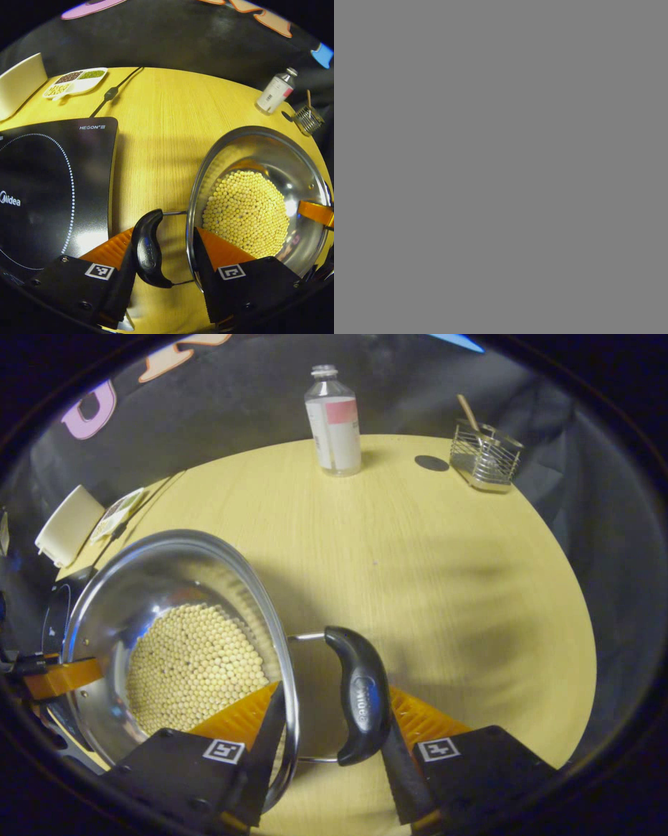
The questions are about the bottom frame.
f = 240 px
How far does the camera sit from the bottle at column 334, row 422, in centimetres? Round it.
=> Looks like 20 cm.
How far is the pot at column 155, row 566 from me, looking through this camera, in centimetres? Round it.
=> Approximately 17 cm.
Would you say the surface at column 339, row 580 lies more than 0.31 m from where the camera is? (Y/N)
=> N
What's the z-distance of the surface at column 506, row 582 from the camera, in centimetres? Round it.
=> The depth is 18 cm.
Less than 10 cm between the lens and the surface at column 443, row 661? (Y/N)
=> N
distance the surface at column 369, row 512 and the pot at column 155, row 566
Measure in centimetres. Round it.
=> ~23 cm
